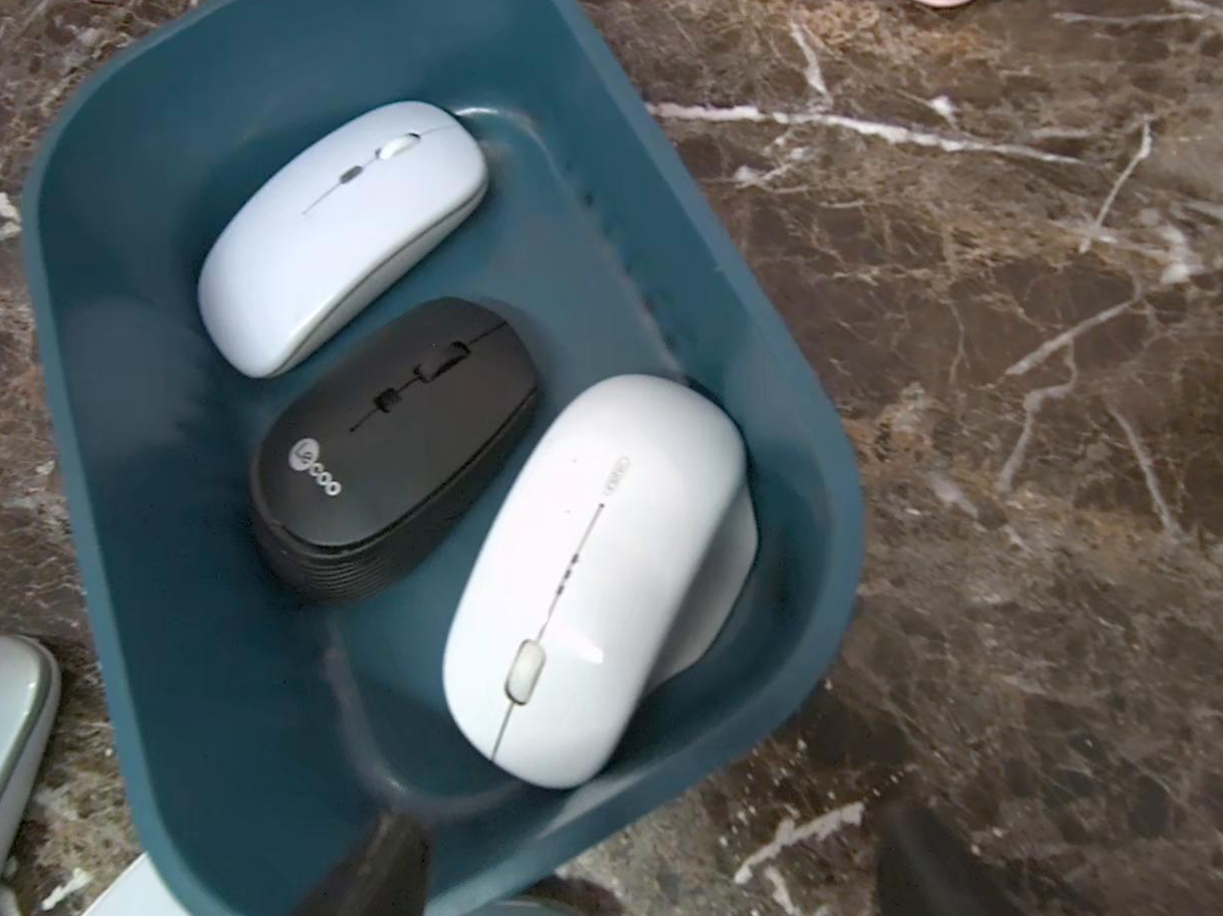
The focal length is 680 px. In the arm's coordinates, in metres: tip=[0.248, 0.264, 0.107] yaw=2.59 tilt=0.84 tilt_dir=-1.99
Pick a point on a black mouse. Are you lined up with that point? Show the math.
Black mouse: at (391, 443)
Where the gripper would land, going straight down: (697, 797)
Offset right in the image ≈ -0.083 m
Offset up in the image ≈ 0.087 m
Image right, in the arm's axes = (cos(yaw), sin(yaw)) = (cos(2.59), sin(2.59)) = (-0.852, 0.524)
Image up, in the arm's axes = (-sin(yaw), cos(yaw)) = (-0.524, -0.852)
Move = offset right × image right + offset up × image up = -0.083 × (-0.852, 0.524) + 0.087 × (-0.524, -0.852) = (0.025, -0.118) m
New position = tip + move = (0.248, 0.264) + (0.025, -0.118) = (0.273, 0.146) m
Length of the move = √(0.025² + (-0.118)²) = 0.121 m
Lined up (within 0.02 m)? 0.121 ≥ 0.02, so no
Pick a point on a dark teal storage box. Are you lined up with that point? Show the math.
Dark teal storage box: at (424, 3)
Where the gripper would land, going straight down: (697, 797)
Offset right in the image ≈ -0.082 m
Offset up in the image ≈ 0.228 m
Image right, in the arm's axes = (cos(yaw), sin(yaw)) = (cos(2.59), sin(2.59)) = (-0.852, 0.524)
Image up, in the arm's axes = (-sin(yaw), cos(yaw)) = (-0.524, -0.852)
Move = offset right × image right + offset up × image up = -0.082 × (-0.852, 0.524) + 0.228 × (-0.524, -0.852) = (-0.050, -0.237) m
New position = tip + move = (0.248, 0.264) + (-0.050, -0.237) = (0.198, 0.027) m
Length of the move = √((-0.050)² + (-0.237)²) = 0.242 m
Lined up (within 0.02 m)? 0.242 ≥ 0.02, so no
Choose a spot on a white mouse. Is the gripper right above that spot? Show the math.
White mouse: at (384, 183)
Where the gripper would land, going straight down: (697, 797)
Offset right in the image ≈ -0.099 m
Offset up in the image ≈ 0.175 m
Image right, in the arm's axes = (cos(yaw), sin(yaw)) = (cos(2.59), sin(2.59)) = (-0.852, 0.524)
Image up, in the arm's axes = (-sin(yaw), cos(yaw)) = (-0.524, -0.852)
Move = offset right × image right + offset up × image up = -0.099 × (-0.852, 0.524) + 0.175 × (-0.524, -0.852) = (-0.007, -0.201) m
New position = tip + move = (0.248, 0.264) + (-0.007, -0.201) = (0.241, 0.063) m
Length of the move = √((-0.007)² + (-0.201)²) = 0.201 m
Lined up (within 0.02 m)? 0.201 ≥ 0.02, so no
